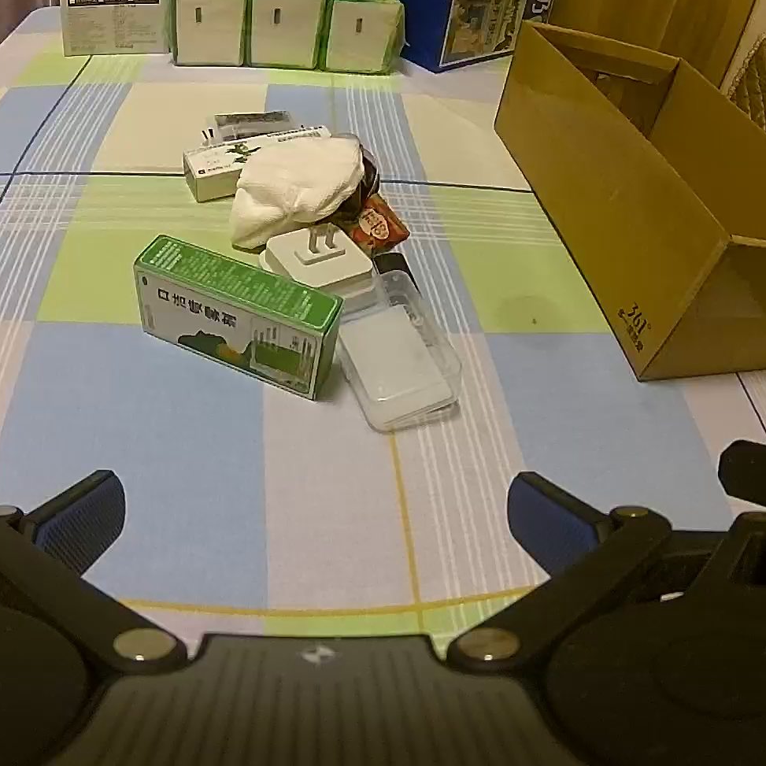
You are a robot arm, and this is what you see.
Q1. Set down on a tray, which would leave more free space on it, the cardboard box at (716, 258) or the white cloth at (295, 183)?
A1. the white cloth

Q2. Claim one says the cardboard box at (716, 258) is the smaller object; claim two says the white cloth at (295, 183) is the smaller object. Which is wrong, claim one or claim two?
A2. claim one

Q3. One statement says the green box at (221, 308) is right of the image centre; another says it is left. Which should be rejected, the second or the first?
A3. the first

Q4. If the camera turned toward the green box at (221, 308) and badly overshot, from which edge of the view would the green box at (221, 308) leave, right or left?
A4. right

